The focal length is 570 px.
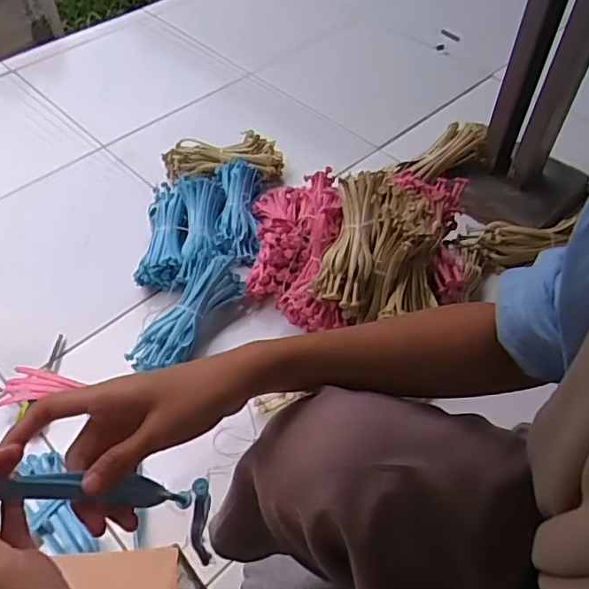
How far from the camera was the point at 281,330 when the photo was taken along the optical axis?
92.2 centimetres

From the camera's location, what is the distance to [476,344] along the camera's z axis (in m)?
0.397

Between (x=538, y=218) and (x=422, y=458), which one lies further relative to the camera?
(x=538, y=218)

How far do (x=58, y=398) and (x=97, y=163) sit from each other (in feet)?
2.917

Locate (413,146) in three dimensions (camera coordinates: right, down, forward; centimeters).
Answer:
(24.2, -30.1, 116.6)

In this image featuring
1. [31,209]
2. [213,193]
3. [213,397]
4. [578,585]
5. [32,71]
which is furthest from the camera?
[32,71]

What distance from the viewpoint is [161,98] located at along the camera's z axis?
4.873ft

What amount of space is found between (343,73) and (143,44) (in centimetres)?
49.7

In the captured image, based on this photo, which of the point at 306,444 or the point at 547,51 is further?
the point at 547,51

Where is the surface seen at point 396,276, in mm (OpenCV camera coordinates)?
(139, -24, 780)

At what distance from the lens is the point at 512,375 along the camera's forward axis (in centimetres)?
40.6

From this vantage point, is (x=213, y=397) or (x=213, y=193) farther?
(x=213, y=193)

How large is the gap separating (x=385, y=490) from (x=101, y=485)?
0.535 ft

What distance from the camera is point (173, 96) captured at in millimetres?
1487

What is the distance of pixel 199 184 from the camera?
3.102ft

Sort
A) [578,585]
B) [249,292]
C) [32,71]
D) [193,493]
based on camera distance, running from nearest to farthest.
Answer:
[578,585] → [193,493] → [249,292] → [32,71]

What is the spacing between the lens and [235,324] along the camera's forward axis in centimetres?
89.9

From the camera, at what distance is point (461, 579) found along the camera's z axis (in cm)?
40.2

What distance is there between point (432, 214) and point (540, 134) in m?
0.288

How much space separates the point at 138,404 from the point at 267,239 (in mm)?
558

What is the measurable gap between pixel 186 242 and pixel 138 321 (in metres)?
0.148

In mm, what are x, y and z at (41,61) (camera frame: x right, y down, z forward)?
(-577, -531, 1322)

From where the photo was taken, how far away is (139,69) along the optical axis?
142.5 centimetres
